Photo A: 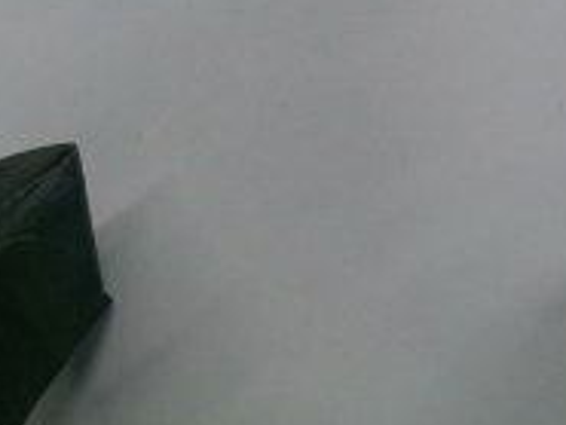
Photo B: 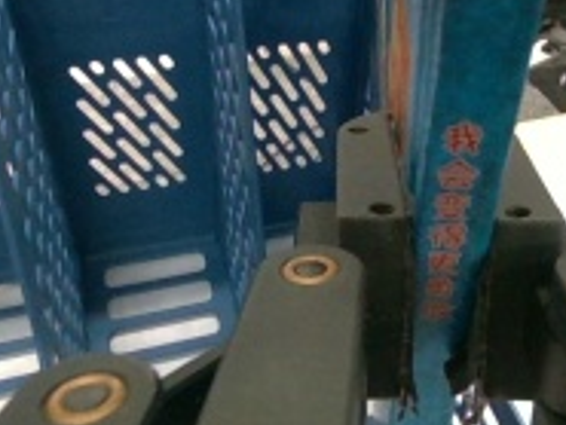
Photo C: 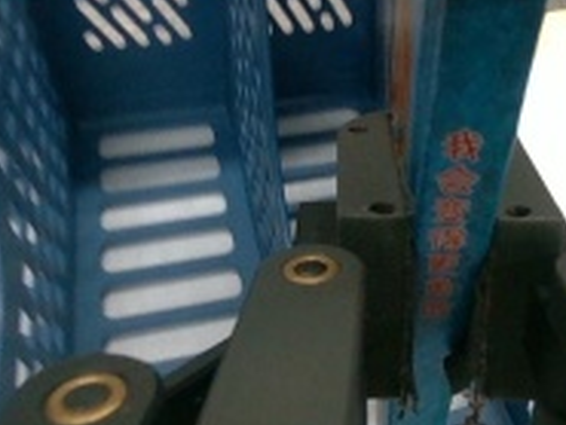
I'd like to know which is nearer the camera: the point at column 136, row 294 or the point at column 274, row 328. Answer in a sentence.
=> That's the point at column 274, row 328.
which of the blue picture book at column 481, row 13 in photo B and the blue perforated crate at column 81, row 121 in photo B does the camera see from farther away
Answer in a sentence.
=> I'd go with the blue perforated crate.
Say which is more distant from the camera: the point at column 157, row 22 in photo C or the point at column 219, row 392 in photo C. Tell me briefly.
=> Probably the point at column 157, row 22 in photo C.
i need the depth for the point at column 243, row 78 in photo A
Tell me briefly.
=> 10.8 cm, roughly.
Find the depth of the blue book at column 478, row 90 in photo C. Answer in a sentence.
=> That's 6.6 cm.
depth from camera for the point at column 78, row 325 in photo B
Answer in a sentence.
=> The depth is 35.4 cm.
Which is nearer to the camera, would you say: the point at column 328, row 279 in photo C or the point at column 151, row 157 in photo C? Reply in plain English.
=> Going with the point at column 328, row 279 in photo C.
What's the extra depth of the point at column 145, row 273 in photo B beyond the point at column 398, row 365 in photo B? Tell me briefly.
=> Close to 32.2 cm.
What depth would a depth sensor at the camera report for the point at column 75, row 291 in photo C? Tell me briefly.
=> Maybe 30.0 cm.
